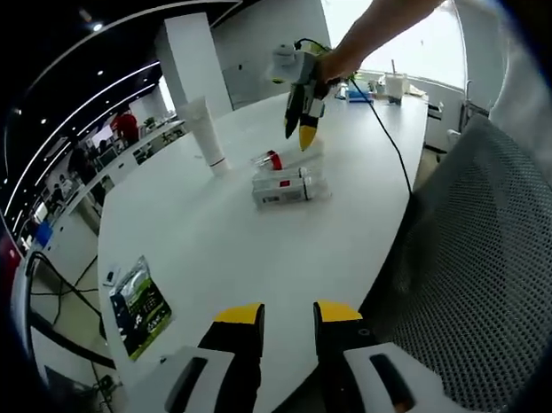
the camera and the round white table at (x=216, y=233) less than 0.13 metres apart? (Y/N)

N

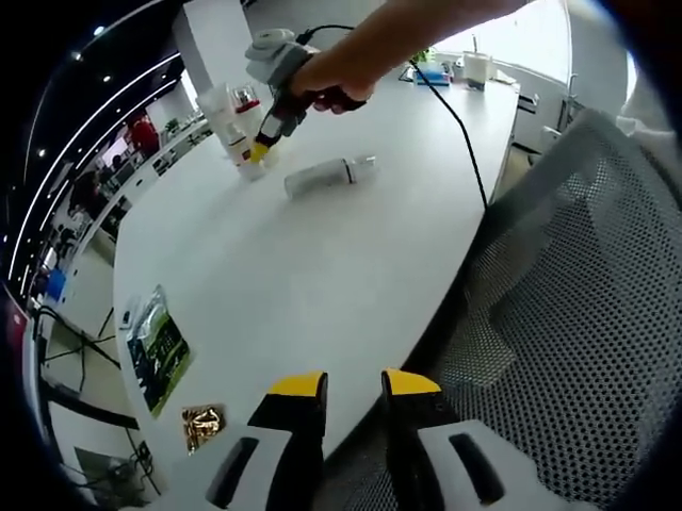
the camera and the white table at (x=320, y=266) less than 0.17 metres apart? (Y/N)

N

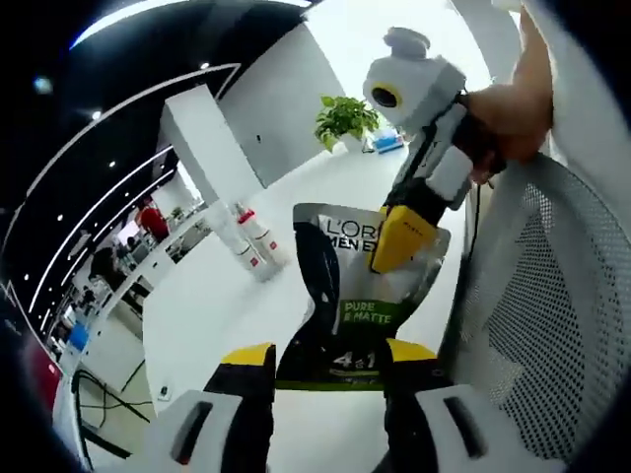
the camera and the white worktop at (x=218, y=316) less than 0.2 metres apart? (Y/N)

N

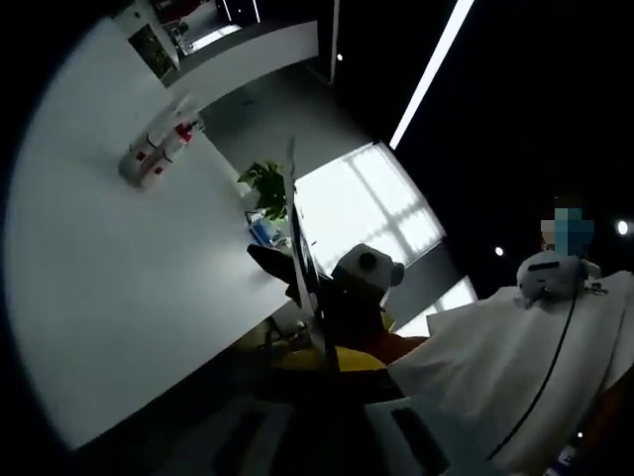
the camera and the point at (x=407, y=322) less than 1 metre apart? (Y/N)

N

